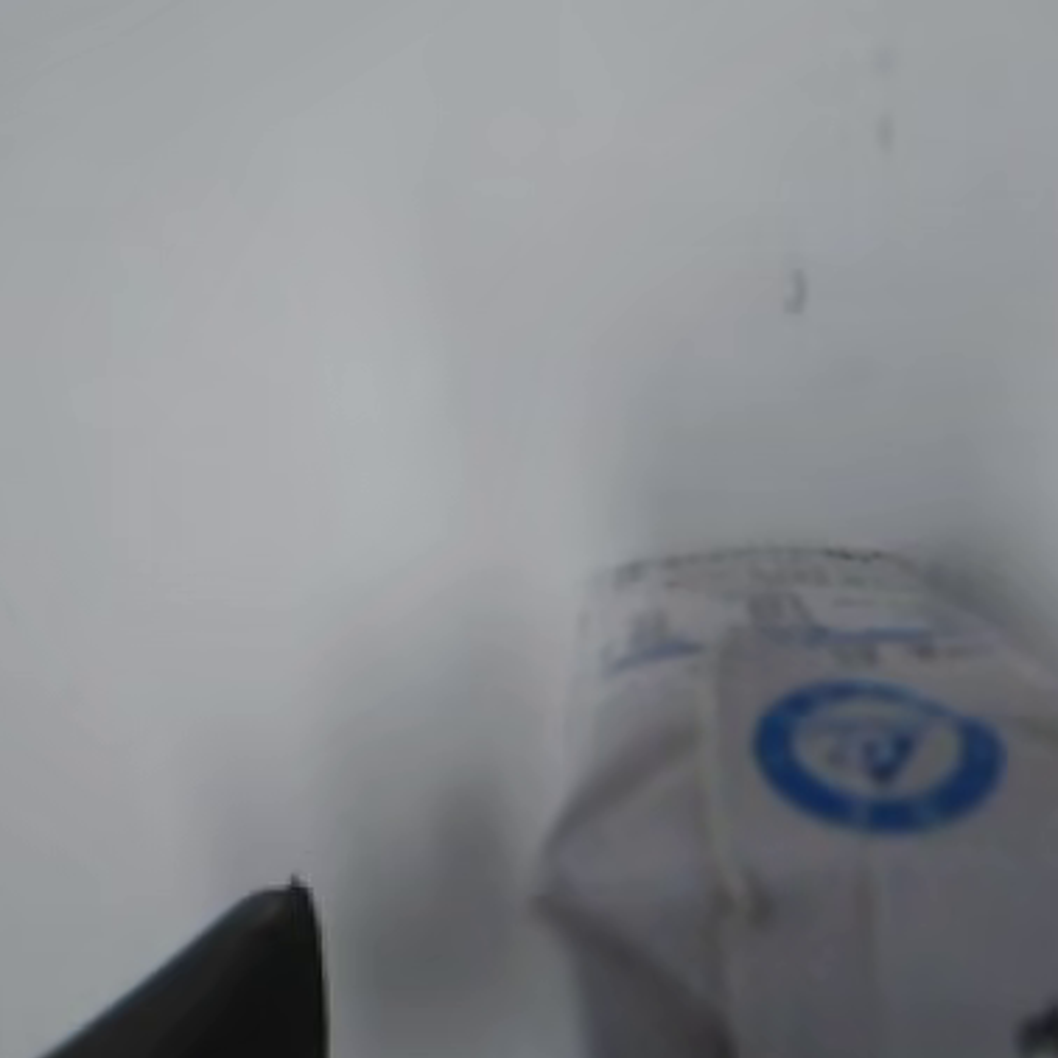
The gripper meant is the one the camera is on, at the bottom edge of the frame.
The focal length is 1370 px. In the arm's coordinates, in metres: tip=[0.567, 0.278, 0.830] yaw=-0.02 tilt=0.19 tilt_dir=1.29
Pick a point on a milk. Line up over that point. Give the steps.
Milk: at (860, 927)
Where the gripper would land: (680, 1032)
Gap right in the image ≈ 0.007 m
Gap up in the image ≈ 0.025 m
Image right, in the arm's axes = (cos(yaw), sin(yaw)) = (cos(-0.02), sin(-0.02)) = (1.000, -0.020)
Image up, in the arm's axes = (-sin(yaw), cos(yaw)) = (0.020, 1.000)
Move = gap right × image right + gap up × image up = 0.007 × (1.000, -0.020) + 0.025 × (0.020, 1.000) = (0.007, 0.025) m
Goal = tip + move = (0.567, 0.278) + (0.007, 0.025) = (0.574, 0.303) m
Distance to move = √(0.007² + 0.025²) = 0.026 m
Lined up already (within 0.02 m)? 0.026 ≥ 0.02, so no
